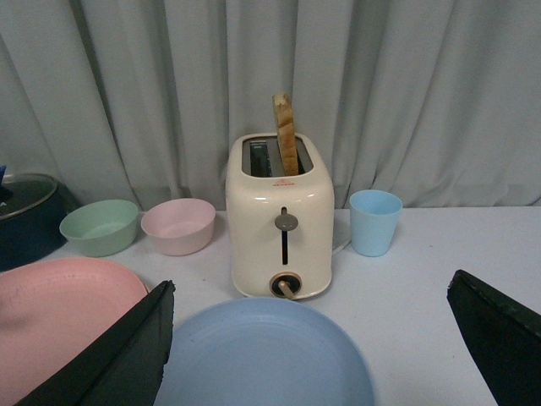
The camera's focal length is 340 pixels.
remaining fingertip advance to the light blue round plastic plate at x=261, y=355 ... 164 millimetres.
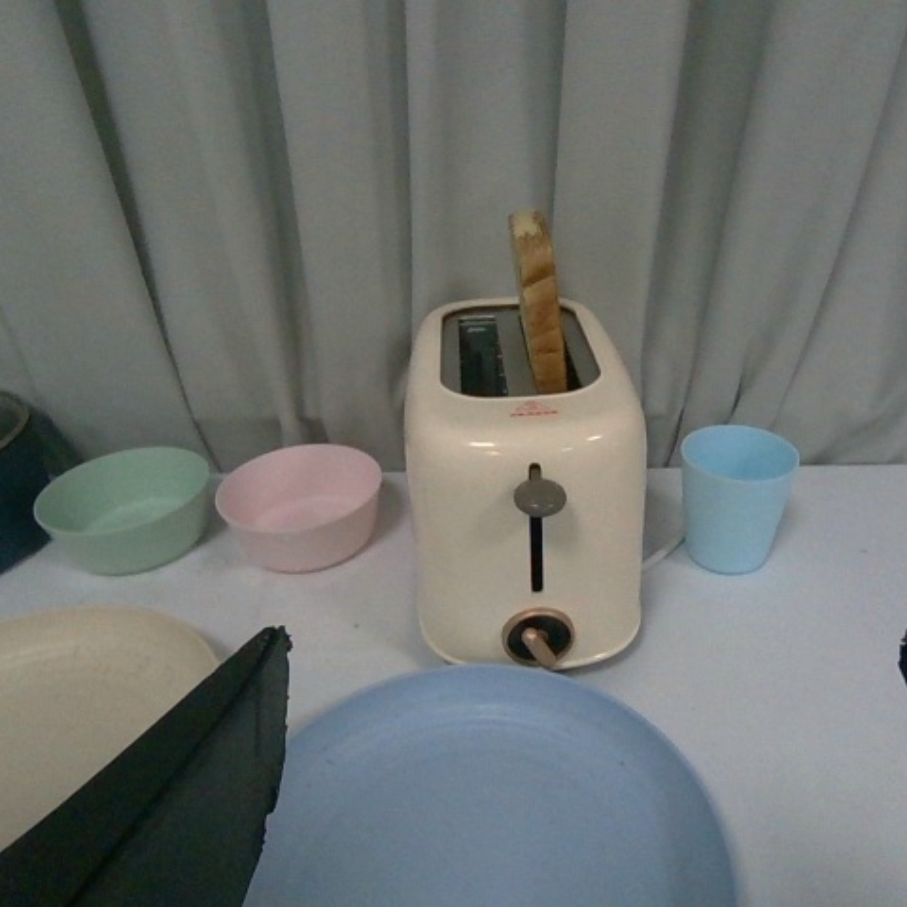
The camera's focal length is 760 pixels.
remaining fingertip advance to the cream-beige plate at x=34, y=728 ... 209 millimetres.
